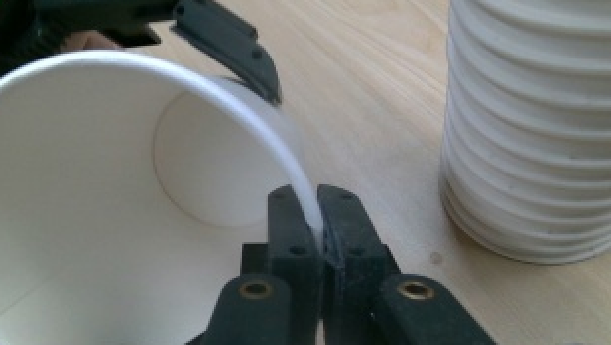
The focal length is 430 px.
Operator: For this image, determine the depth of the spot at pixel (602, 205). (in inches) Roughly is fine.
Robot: 6 inches.
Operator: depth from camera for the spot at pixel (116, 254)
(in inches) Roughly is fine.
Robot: 6 inches.
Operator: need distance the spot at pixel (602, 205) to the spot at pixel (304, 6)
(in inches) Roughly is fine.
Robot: 10 inches.
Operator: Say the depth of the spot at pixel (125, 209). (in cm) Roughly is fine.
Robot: 16 centimetres.
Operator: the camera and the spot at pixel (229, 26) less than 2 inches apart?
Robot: No.
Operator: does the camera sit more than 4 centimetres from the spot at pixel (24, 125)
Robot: Yes.
